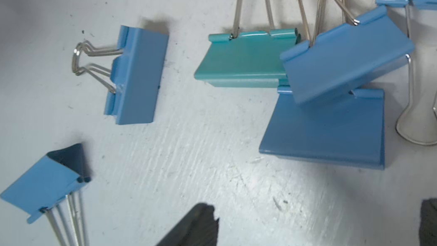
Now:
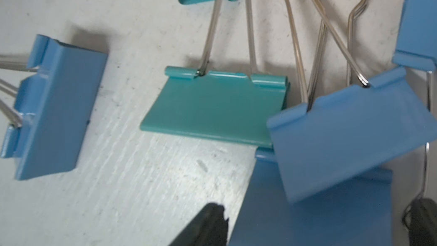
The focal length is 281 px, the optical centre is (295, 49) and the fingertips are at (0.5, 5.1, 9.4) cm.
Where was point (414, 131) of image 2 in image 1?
[392, 48]
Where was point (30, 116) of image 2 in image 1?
[120, 87]
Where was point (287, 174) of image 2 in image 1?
[296, 89]
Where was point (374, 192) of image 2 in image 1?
[370, 104]
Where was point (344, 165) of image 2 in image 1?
[338, 80]
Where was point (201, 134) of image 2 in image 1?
[237, 74]
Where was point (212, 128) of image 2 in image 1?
[244, 70]
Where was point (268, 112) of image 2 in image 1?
[282, 51]
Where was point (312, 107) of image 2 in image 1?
[314, 43]
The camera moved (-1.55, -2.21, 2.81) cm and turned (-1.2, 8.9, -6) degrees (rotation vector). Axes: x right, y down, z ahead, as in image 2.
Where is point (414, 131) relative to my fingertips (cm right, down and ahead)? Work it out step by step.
Same point in image 1: (392, 48)
Lens distortion: small
With the camera's turn undone = (392, 48) rotated by (1.2, -8.9, 6) degrees = (345, 50)
Disparity in y = 50 - 131 = -81 px
Pixels from centre = 50 - 49 = 1 px
Depth = (focal length * move down - pixels from centre * move ahead) / disparity = (281 * (-2.21) - 1 * 2.81) / (-81) = (-621.01 - 2.81) / (-81) = -623.82 / (-81) = 7.7 cm
Right of the camera: about 3.2 cm
Down from the camera: about 2.1 cm
From the fingertips = (right, down, depth) - fingertips = (3.2, 2.1, 7.7) - (0.5, 5.1, 9.4) = (2.7, -3.0, -1.7) cm
Between the fingers? no
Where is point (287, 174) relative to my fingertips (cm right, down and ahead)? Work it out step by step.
Same point in image 1: (296, 89)
Lens distortion: small
With the camera's turn undone = (296, 89) rotated by (1.2, -8.9, 6) degrees = (248, 81)
Disparity in y = 81 - 174 = -93 px
Pixels from centre = 81 - 49 = 32 px
Depth = (focal length * move down - pixels from centre * move ahead) / disparity = (281 * (-2.21) - 32 * 2.81) / (-93) = (-621.01 - 89.92) / (-93) = -710.93 / (-93) = 7.6 cm
Right of the camera: about -0.2 cm
Down from the camera: about 3.2 cm
From the fingertips = (right, down, depth) - fingertips = (-0.2, 3.2, 7.6) - (0.5, 5.1, 9.4) = (-0.7, -1.9, -1.8) cm
Between the fingers? no
